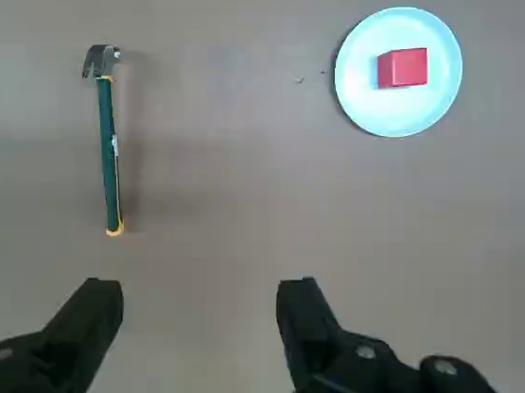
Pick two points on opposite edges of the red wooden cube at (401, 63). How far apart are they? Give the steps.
Actual size ≈ 4.9 cm
Edge pixels: (401, 49), (403, 86)
Size in pixels = √((403 − 401)² + (86 − 49)²) = 37 px
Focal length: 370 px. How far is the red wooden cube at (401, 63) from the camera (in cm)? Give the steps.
Depth = focal length × actual size / size in pixels = 370 × 4.9 / 37 = 49.0 cm
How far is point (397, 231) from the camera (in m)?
0.582
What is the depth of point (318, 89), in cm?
54.8
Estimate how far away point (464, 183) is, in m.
0.569
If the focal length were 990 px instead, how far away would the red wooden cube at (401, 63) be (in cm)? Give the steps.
Depth = focal length × actual size / size in pixels = 990 × 4.9 / 37 = 131.1 cm
